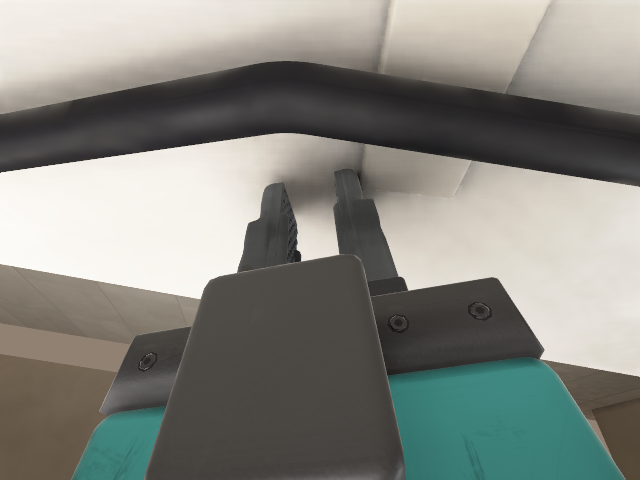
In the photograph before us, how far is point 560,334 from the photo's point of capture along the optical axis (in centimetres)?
24.8

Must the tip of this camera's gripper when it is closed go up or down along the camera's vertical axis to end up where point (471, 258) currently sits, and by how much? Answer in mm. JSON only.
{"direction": "down", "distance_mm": 33}

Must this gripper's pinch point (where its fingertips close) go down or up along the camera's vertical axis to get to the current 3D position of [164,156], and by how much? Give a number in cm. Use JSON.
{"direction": "up", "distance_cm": 2.1}

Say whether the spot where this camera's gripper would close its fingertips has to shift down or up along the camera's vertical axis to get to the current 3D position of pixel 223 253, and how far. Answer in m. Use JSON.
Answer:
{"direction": "down", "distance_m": 0.031}

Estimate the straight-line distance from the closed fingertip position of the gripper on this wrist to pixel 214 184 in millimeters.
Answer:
55

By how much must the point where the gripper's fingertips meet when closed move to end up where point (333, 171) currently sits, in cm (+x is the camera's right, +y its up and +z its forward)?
(1.0, 1.3, -0.8)

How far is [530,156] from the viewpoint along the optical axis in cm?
9.3

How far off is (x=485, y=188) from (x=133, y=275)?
259 mm

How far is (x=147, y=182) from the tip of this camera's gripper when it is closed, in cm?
9.4

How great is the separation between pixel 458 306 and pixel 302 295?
3.9 cm

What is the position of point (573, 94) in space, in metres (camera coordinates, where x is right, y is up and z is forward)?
(0.094, 0.054, 0.112)

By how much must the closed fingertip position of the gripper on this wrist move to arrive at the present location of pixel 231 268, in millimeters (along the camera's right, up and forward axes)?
(-63, -42, 66)

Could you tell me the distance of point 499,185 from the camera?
14.5 centimetres

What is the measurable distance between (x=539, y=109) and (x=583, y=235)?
0.375ft

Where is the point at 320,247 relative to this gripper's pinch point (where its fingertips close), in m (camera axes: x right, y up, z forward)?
(0.003, -0.026, 0.038)

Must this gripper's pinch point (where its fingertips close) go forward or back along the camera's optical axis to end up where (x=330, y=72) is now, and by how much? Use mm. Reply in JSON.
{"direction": "back", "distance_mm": 69}

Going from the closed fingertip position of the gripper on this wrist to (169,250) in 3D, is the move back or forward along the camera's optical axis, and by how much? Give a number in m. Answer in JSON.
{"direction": "forward", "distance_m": 0.057}

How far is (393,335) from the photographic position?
0.216 feet

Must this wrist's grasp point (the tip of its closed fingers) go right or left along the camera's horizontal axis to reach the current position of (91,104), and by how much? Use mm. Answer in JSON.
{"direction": "left", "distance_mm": 75}

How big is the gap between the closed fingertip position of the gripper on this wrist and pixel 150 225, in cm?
11.4
